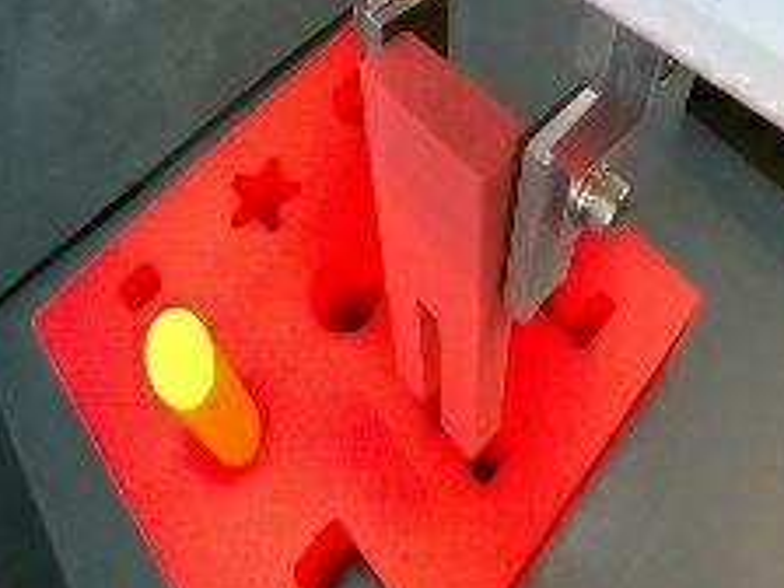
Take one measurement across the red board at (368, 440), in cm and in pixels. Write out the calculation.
True span ≈ 23.6 cm
Edges: (104, 253), (529, 555)
Apparent span = √((529 - 104)² + (555 - 253)²) = 521 px
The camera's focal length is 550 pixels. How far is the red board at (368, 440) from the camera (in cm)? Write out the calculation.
Distance from the camera = focal length · true span / apparent span = 550 · 23.6 / 521 = 24.9 cm
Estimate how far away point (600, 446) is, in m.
0.228
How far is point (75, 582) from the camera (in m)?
0.268
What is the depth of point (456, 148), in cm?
11.1
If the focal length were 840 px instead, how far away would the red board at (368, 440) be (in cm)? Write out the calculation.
Distance from the camera = focal length · true span / apparent span = 840 · 23.6 / 521 = 38.0 cm
